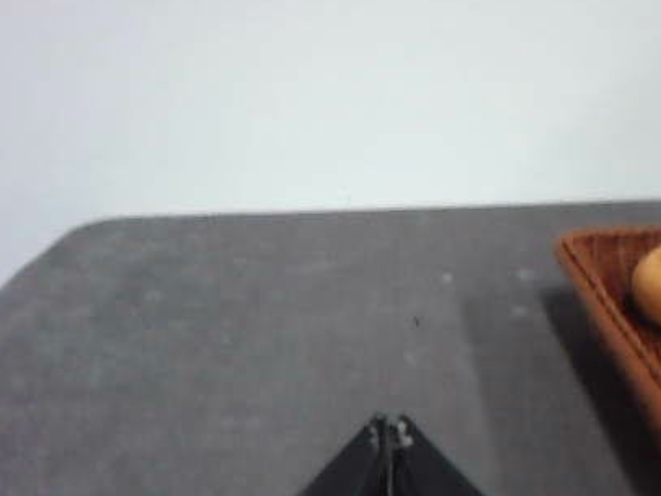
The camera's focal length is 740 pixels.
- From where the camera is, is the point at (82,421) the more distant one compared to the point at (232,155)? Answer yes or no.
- No
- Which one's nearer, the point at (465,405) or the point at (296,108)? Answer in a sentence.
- That's the point at (465,405).
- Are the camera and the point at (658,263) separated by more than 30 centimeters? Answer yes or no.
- Yes
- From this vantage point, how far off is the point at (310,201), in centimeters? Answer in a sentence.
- I'd estimate 77.5 centimeters.
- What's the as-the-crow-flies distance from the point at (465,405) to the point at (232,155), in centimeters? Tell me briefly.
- 43.0 centimeters
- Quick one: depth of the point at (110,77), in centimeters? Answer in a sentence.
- I'd say 74.0 centimeters.
